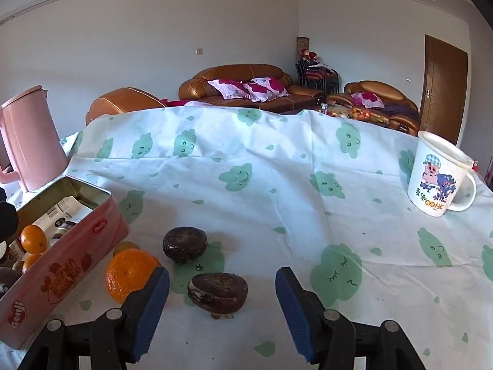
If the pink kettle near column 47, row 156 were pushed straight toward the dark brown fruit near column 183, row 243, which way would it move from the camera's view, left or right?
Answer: Right.
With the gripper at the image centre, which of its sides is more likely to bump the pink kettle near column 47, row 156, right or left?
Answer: Left.
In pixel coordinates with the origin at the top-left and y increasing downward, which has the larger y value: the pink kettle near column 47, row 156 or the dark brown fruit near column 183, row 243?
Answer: The dark brown fruit.
